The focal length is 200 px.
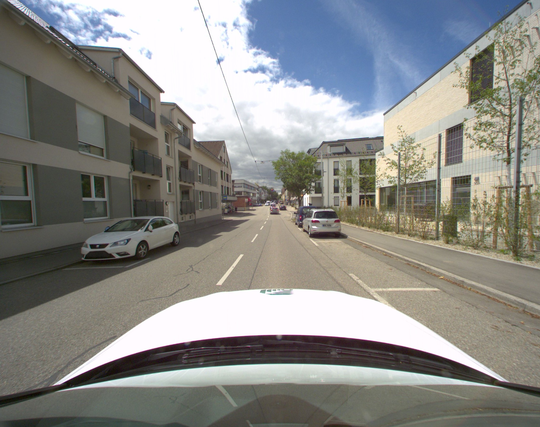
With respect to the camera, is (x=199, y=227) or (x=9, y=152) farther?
(x=199, y=227)

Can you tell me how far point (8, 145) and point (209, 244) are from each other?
6.99 m

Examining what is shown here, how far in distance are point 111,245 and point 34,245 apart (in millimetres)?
3278

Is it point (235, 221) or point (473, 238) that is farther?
point (235, 221)

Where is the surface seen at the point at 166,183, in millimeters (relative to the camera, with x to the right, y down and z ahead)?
(-8130, -2148, 15310)

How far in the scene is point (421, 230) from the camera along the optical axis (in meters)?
8.55

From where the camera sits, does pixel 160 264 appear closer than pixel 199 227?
Yes

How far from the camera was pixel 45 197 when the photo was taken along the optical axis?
724 centimetres

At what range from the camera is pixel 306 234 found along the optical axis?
12.5 m

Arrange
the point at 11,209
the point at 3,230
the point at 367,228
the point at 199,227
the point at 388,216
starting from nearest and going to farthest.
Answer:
the point at 3,230 → the point at 11,209 → the point at 388,216 → the point at 367,228 → the point at 199,227

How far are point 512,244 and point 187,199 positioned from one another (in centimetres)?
2146

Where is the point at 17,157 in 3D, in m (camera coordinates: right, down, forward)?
(-8.19, -1.73, 6.45)

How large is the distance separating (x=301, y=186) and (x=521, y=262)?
60.2 feet

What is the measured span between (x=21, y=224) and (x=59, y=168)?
2.29 metres

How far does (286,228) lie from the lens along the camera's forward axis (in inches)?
633

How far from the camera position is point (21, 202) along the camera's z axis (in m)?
6.66

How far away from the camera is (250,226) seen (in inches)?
739

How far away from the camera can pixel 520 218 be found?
5234mm

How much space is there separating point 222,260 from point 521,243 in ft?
26.5

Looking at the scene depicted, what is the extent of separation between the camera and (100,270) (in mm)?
5509

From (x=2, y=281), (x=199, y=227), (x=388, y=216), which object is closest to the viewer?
(x=2, y=281)

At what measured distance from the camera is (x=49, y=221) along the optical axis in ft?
24.0

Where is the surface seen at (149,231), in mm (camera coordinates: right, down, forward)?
(-4534, 691, 7359)
